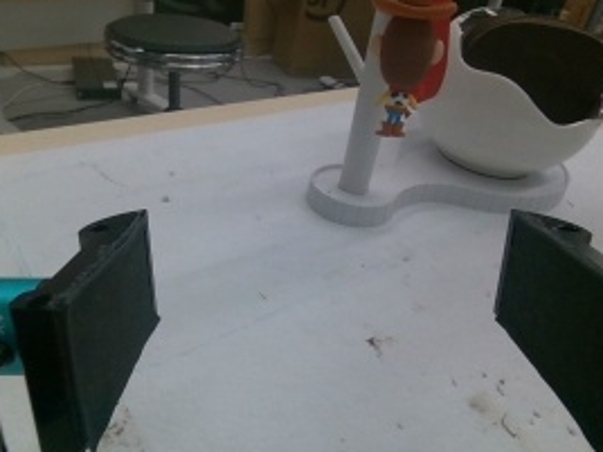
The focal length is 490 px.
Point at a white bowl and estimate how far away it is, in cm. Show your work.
Pixel: (487, 127)
Edges: (466, 165), (518, 85)
Span in pixels = sqrt((518 - 466)^2 + (165 - 85)^2) = 95 px
Real span ≈ 6.9 cm
Depth = focal length * real span / span in pixels = 490 * 6.9 / 95 = 35.6 cm
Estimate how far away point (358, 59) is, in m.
0.295
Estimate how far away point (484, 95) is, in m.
0.319
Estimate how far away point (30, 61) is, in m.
2.200
